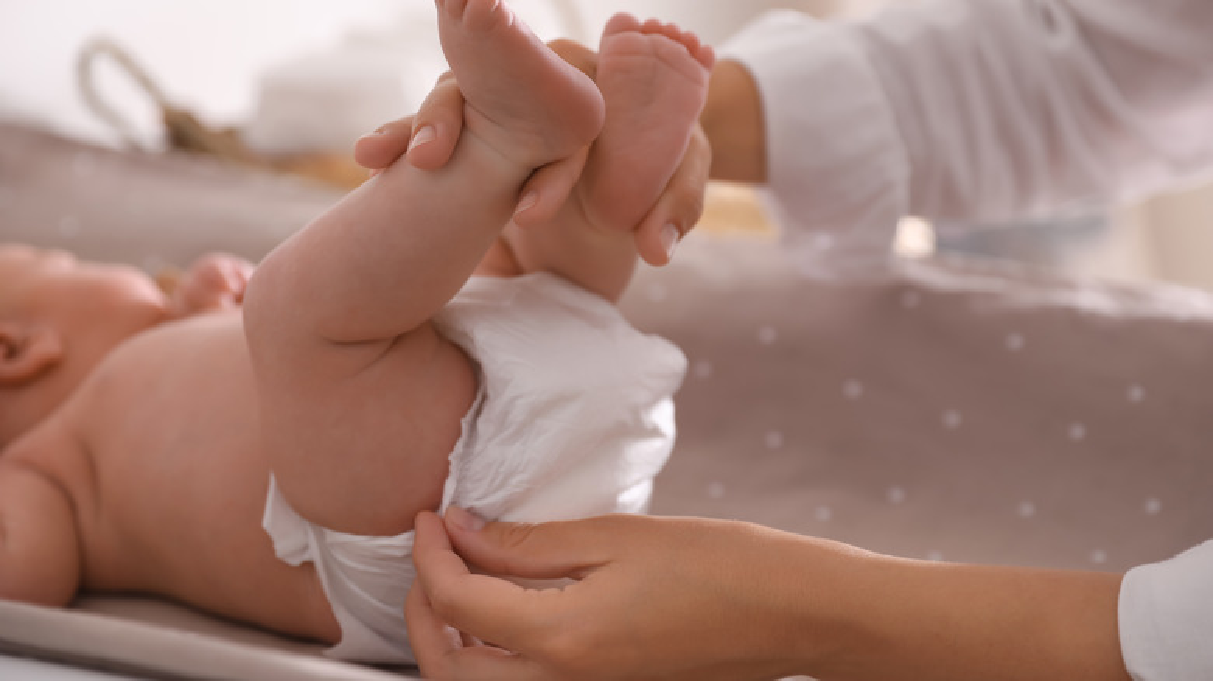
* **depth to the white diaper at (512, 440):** 62 centimeters
